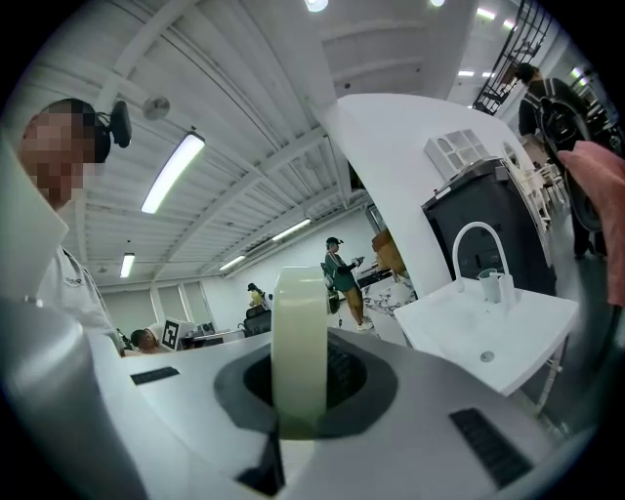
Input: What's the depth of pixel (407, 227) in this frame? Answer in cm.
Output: 95
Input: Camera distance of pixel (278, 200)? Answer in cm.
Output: 302
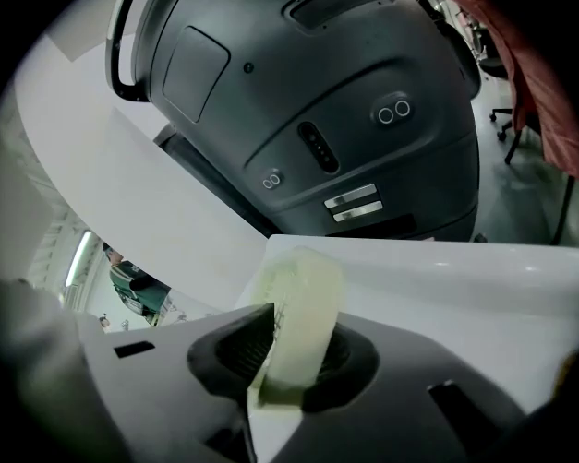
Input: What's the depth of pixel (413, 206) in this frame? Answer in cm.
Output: 20
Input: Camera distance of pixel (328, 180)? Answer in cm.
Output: 23
